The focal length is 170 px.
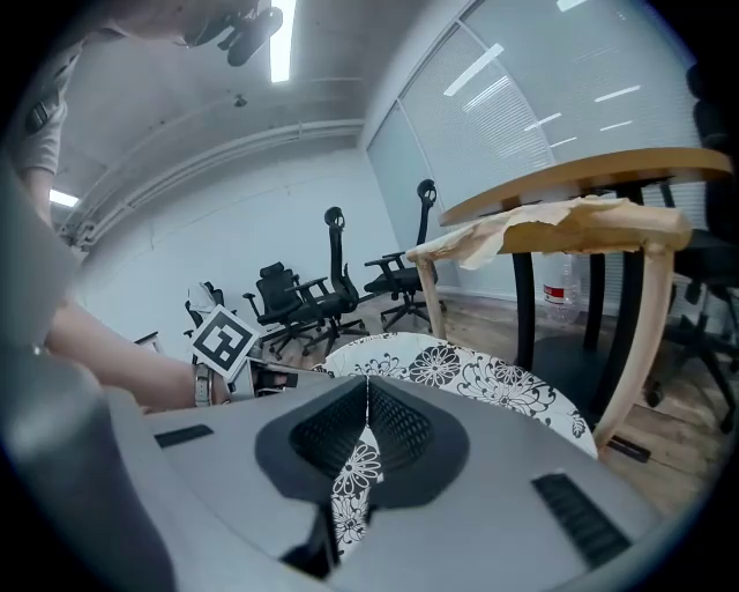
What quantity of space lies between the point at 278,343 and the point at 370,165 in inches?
111.51

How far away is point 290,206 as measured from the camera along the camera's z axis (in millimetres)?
2208

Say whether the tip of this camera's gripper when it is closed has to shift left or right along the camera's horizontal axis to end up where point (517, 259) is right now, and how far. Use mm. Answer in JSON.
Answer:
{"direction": "right", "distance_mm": 539}

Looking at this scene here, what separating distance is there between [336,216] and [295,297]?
1169mm

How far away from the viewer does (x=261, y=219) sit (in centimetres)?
209.9

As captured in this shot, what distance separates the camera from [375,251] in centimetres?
253.2

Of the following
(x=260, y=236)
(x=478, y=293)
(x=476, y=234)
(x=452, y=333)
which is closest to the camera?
(x=476, y=234)

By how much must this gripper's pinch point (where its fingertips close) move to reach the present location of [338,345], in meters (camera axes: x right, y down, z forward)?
(-0.283, 0.415, 1.380)

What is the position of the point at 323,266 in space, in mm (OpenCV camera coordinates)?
(-682, -364, 2415)

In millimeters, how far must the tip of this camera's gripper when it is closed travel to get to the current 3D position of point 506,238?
217

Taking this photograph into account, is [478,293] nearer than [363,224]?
Yes

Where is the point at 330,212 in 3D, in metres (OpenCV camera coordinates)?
(-0.314, -0.613, 1.250)

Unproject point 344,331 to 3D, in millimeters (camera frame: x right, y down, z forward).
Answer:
(-227, 327, 1426)

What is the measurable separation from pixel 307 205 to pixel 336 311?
5.917 feet

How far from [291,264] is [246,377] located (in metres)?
2.400

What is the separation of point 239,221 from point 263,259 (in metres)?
0.669

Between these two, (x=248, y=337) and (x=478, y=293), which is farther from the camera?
(x=478, y=293)

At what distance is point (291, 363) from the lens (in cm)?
140.1

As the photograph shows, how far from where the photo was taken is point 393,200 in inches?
88.02

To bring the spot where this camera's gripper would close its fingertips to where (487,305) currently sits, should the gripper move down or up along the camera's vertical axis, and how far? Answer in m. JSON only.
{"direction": "down", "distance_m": 0.063}

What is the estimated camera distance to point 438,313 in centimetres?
36.3

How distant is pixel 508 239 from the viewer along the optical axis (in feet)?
0.582

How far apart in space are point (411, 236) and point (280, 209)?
6.132 ft

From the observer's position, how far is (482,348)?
34.30 inches

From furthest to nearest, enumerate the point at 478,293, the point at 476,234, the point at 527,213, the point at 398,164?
the point at 398,164, the point at 478,293, the point at 476,234, the point at 527,213

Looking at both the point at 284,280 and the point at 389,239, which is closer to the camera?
the point at 284,280

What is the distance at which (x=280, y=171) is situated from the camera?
2.107 meters
